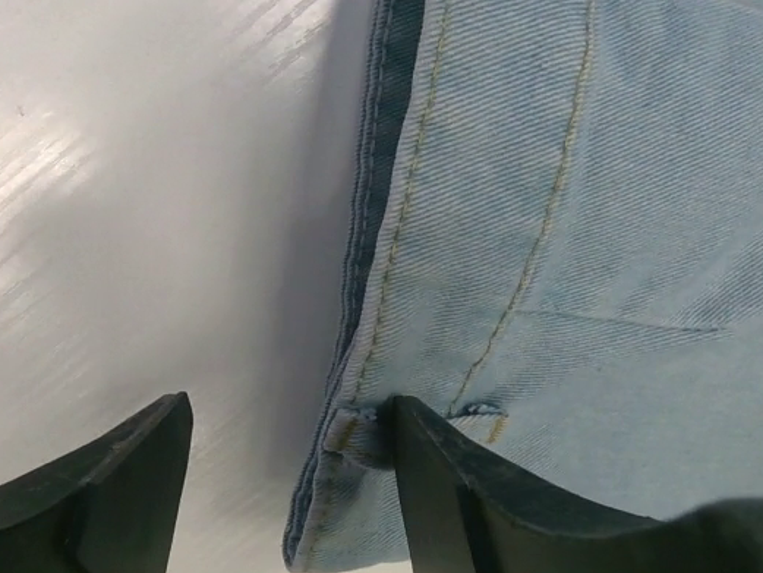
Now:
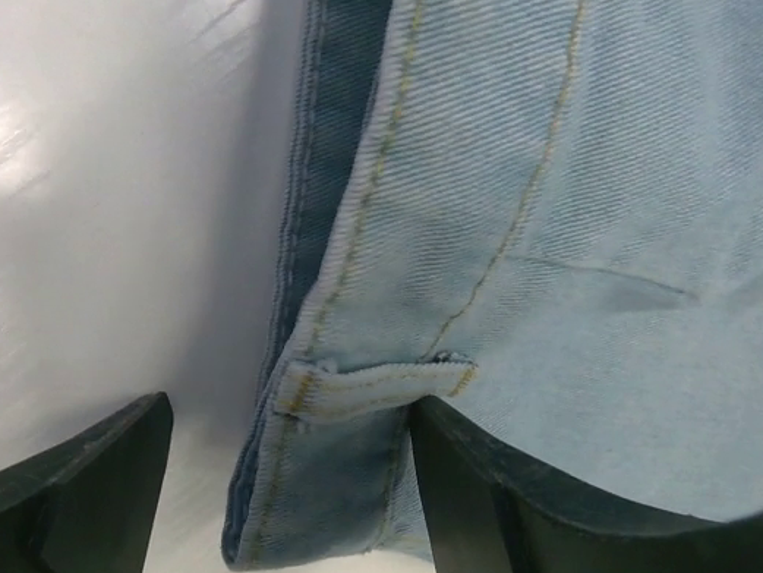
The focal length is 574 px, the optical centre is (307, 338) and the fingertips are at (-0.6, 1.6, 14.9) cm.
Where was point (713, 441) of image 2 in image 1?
[749, 455]
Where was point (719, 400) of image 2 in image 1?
[755, 418]
